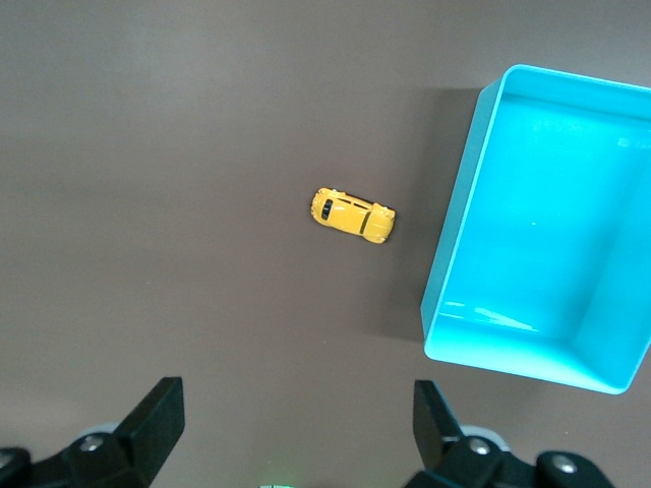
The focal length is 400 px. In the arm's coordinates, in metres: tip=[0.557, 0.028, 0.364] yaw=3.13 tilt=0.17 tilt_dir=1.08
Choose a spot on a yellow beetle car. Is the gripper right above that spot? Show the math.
Yellow beetle car: at (340, 210)
Spot straight below the gripper: (337, 222)
Error right in the picture ~ 0.004 m
Error up in the picture ~ 0.015 m
Picture right, in the arm's axes = (cos(yaw), sin(yaw)) = (cos(3.13), sin(3.13)) = (-1.000, 0.012)
Picture up, in the arm's axes = (-sin(yaw), cos(yaw)) = (-0.012, -1.000)
Move = error right * picture right + error up * picture up = 0.004 * (-1.000, 0.012) + 0.015 * (-0.012, -1.000) = (-0.004, -0.015) m
Target = tip + move = (0.557, 0.028) + (-0.004, -0.015) = (0.553, 0.013) m
Distance to move = sqrt((-0.004)**2 + (-0.015)**2) = 0.016 m
Lined up (within 0.02 m)? 0.016 < 0.02, so yes
